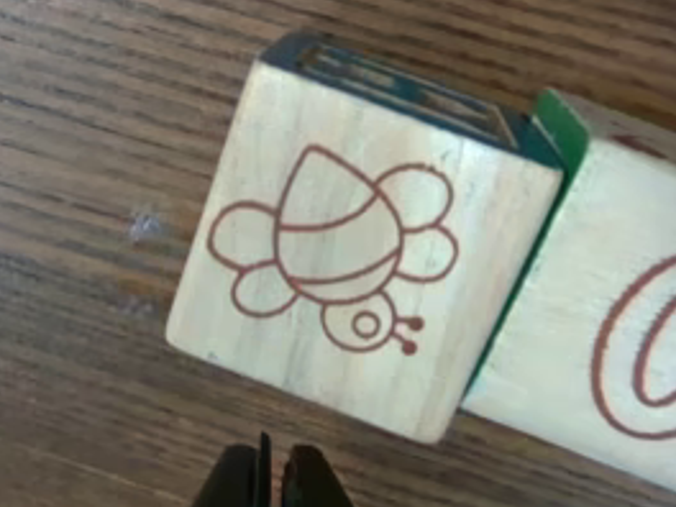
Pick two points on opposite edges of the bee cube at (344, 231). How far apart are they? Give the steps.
True span: about 2.9 cm
Opposite edges: (214, 180), (505, 294)
Apparent span = sqrt((505 - 214)^2 + (294 - 180)^2) = 313 px
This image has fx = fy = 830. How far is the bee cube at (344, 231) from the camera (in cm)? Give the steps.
Depth = focal length * true span / apparent span = 830 * 2.9 / 313 = 7.7 cm
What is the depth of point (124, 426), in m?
0.12
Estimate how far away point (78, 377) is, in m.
0.12
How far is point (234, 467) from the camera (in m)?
0.09
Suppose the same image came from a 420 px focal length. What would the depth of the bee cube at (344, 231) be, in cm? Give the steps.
Depth = focal length * true span / apparent span = 420 * 2.9 / 313 = 3.9 cm
